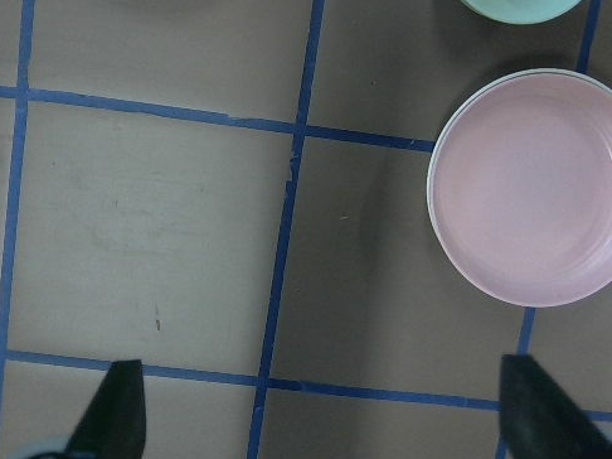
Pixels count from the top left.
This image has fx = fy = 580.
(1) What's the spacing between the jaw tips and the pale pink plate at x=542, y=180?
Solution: Approximately 43.9 cm
